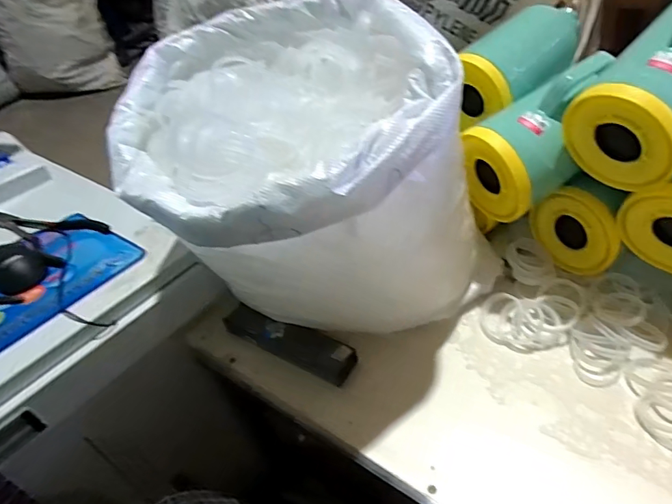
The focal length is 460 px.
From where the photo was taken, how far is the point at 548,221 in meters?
0.646

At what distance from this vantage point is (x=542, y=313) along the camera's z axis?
0.591 meters

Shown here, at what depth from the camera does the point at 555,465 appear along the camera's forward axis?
484 millimetres

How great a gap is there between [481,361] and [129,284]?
1.539 ft

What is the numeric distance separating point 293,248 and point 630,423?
1.411 feet

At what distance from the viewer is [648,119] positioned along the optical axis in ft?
1.440

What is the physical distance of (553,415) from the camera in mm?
518

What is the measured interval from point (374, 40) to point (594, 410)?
491mm

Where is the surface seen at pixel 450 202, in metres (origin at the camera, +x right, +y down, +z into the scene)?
(0.132, -0.056, 0.512)

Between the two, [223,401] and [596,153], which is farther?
[223,401]

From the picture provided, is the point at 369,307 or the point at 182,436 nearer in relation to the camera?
the point at 369,307

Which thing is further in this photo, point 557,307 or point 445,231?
point 557,307

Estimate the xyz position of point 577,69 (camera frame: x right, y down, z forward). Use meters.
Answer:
(0.299, -0.224, 0.539)

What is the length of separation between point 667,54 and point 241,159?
447mm

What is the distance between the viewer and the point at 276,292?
526 millimetres

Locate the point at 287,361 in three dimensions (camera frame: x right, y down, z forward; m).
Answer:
(-0.063, 0.151, 0.650)

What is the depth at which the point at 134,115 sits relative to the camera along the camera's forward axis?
0.510 meters

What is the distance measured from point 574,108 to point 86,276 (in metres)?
0.646

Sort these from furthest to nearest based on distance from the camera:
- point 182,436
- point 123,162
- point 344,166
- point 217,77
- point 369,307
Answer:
point 182,436
point 369,307
point 217,77
point 123,162
point 344,166

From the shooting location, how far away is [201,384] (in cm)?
76.7

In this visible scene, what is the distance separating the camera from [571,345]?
1.898 ft

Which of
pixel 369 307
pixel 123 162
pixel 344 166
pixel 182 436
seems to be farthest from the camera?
pixel 182 436

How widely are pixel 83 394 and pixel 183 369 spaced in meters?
0.150
